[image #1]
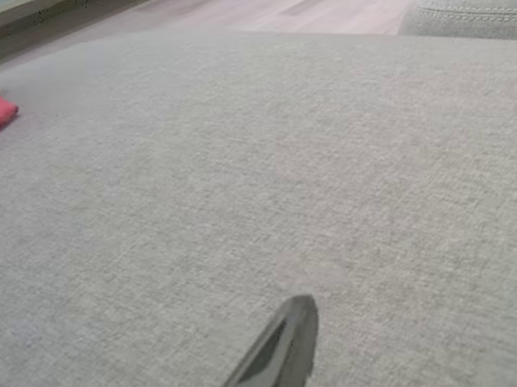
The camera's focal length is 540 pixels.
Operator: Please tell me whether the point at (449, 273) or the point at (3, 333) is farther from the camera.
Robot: The point at (3, 333).
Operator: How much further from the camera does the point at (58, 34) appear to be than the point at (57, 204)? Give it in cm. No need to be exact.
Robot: 206 cm.
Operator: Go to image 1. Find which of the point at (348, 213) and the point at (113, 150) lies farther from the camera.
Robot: The point at (113, 150).
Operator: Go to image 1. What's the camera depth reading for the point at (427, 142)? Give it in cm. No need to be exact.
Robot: 18 cm.
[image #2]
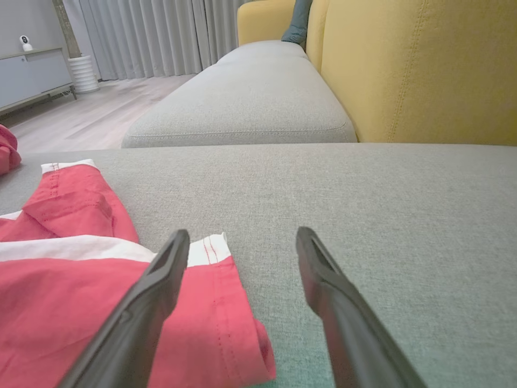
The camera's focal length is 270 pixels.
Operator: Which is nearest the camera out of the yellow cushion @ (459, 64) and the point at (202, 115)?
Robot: The yellow cushion @ (459, 64).
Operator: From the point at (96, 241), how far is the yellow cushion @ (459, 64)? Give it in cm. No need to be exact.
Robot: 55 cm.
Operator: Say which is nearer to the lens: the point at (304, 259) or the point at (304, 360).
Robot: The point at (304, 259).
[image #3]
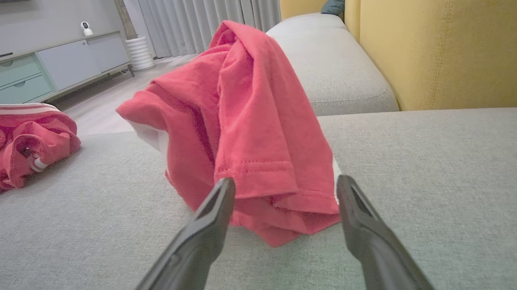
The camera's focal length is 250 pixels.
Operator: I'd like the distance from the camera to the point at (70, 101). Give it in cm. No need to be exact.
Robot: 254 cm.
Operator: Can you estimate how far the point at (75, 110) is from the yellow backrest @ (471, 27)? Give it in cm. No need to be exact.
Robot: 263 cm.
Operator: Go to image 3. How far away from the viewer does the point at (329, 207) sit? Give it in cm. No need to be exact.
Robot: 19 cm.
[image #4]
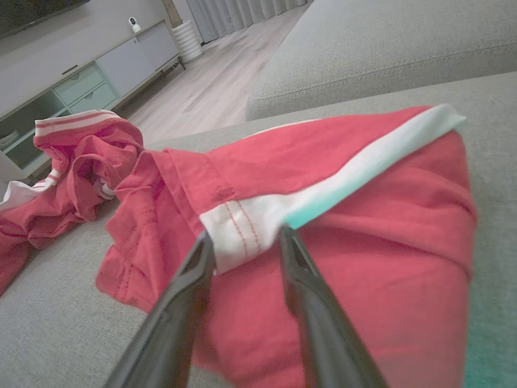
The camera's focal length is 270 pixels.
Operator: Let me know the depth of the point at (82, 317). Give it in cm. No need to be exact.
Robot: 18 cm.
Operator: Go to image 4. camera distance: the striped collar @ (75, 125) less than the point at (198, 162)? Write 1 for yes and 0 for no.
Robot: 0
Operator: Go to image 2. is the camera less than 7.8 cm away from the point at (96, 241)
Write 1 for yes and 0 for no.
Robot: 0
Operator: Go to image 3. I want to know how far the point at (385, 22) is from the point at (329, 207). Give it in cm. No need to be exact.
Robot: 75 cm.
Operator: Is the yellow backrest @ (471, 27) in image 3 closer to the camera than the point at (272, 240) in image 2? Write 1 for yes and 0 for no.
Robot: 0
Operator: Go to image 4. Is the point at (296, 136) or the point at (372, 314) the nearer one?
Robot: The point at (372, 314).
